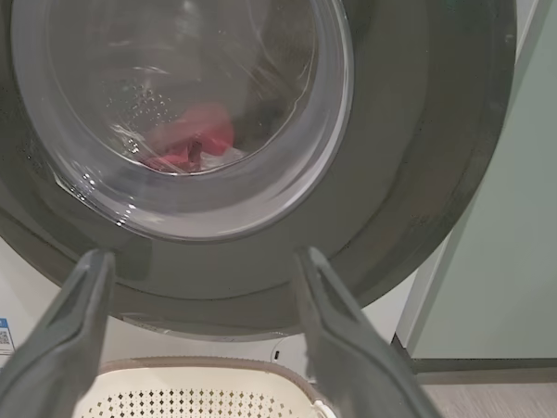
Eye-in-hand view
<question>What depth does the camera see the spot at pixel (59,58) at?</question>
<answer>0.426 metres, roughly.</answer>
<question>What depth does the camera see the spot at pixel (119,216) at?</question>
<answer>0.490 metres, roughly.</answer>
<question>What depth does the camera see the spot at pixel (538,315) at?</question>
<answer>0.688 metres, roughly.</answer>
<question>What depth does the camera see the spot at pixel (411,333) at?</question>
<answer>0.689 metres, roughly.</answer>
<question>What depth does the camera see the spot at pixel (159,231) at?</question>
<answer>0.491 metres, roughly.</answer>
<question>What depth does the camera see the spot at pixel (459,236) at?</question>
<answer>0.592 metres, roughly.</answer>
